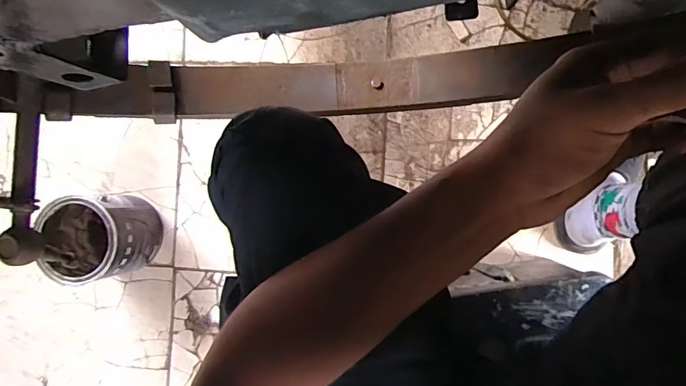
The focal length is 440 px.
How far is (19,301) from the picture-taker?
2.818 ft

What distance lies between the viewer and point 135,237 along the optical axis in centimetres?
75.1

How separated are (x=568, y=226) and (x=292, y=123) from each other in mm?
570

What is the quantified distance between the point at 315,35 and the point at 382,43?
128 mm

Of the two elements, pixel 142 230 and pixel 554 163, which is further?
pixel 142 230

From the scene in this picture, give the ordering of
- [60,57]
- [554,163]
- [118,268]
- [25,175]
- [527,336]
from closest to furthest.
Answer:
[554,163], [60,57], [25,175], [527,336], [118,268]

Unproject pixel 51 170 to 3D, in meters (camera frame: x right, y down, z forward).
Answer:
(-0.564, -0.043, 0.857)

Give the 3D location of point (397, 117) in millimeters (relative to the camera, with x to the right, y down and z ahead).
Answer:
(100, -138, 813)

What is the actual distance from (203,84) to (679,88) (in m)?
0.481

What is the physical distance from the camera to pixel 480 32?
2.640 feet

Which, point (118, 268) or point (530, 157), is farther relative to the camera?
point (118, 268)

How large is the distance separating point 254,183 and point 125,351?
66.6 centimetres

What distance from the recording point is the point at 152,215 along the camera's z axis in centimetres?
81.4

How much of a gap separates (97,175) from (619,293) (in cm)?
96.5

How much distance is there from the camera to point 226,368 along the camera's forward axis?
1.012ft

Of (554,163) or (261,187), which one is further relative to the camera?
(261,187)

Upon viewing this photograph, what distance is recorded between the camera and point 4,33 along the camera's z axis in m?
0.291

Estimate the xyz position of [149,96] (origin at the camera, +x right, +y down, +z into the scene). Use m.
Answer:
(-0.235, -0.117, 0.538)

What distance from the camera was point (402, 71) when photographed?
1.866ft

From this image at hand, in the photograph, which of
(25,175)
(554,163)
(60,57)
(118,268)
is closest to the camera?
(554,163)

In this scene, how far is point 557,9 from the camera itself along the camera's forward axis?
0.789 meters

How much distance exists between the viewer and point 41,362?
2.713ft

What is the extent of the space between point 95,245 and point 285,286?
0.698m
